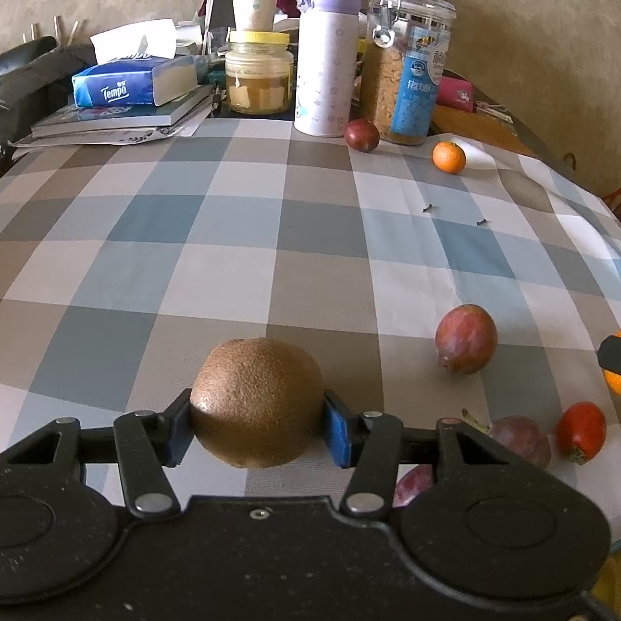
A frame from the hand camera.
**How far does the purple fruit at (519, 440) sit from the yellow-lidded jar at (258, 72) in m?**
0.44 metres

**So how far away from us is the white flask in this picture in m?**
0.31 metres

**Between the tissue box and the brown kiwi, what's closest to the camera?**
the brown kiwi

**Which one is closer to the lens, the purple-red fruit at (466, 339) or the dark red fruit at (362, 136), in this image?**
the purple-red fruit

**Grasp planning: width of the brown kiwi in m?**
0.05 metres

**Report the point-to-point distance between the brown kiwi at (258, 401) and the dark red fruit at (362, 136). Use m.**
0.32 metres

